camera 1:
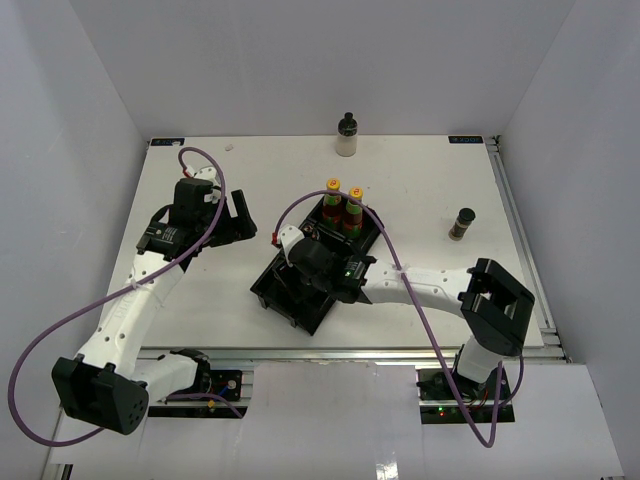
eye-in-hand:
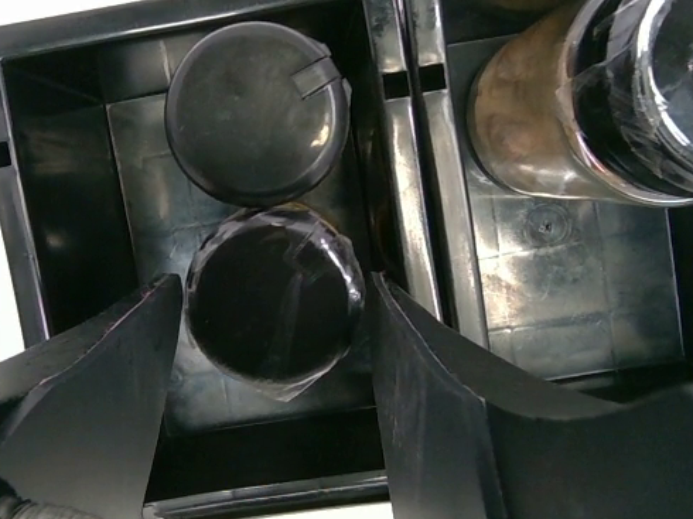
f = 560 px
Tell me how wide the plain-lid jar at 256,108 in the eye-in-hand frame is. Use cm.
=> 4.0 cm
